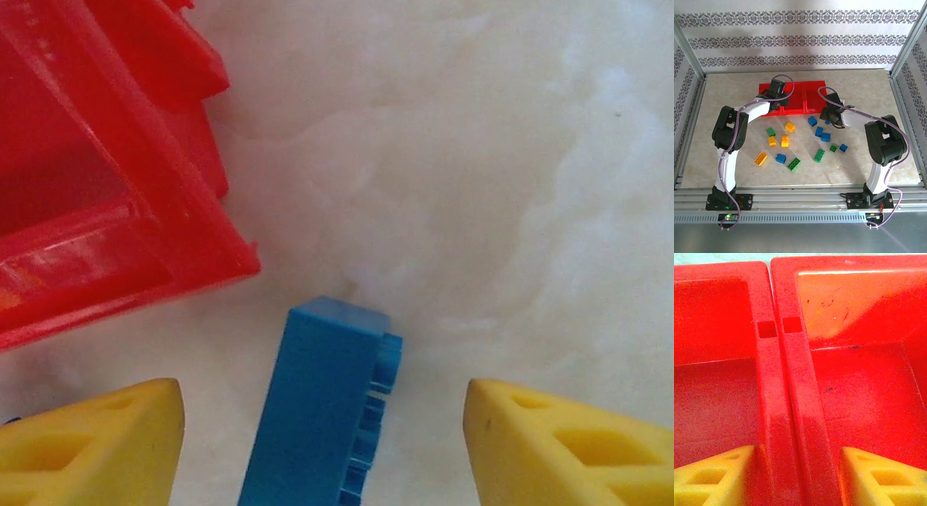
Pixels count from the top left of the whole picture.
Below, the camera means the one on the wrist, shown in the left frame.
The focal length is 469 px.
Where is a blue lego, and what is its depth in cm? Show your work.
Location: (319, 412)
Endpoints: (265, 396), (380, 427)
Apparent size = sqrt((380 - 265)**2 + (427 - 396)**2) = 119 px
Actual size ~ 2.4 cm
Distance from the camera = focal length * actual size / apparent size = 469 * 2.4 / 119 = 9.5 cm
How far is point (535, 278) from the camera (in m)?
0.115
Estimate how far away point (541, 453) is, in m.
0.063
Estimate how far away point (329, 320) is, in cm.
9.2
